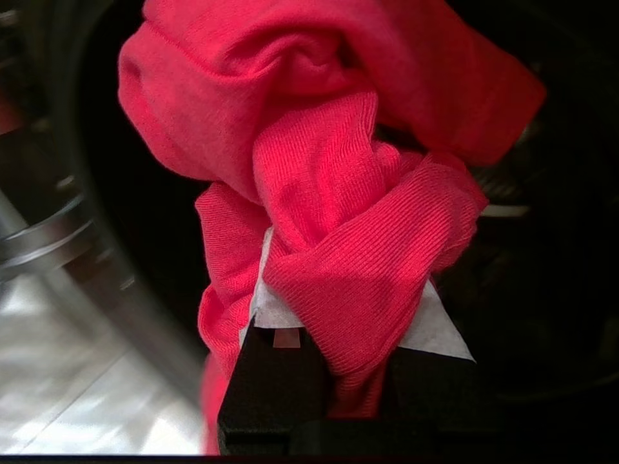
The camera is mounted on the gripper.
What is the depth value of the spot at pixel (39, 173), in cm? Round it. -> About 33 centimetres
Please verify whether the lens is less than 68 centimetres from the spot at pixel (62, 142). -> Yes
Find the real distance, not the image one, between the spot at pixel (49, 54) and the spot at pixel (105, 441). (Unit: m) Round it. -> About 0.65 metres
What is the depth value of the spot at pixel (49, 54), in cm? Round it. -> About 28 centimetres
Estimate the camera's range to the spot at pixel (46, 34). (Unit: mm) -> About 275 millimetres
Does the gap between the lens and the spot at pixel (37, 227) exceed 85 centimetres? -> No
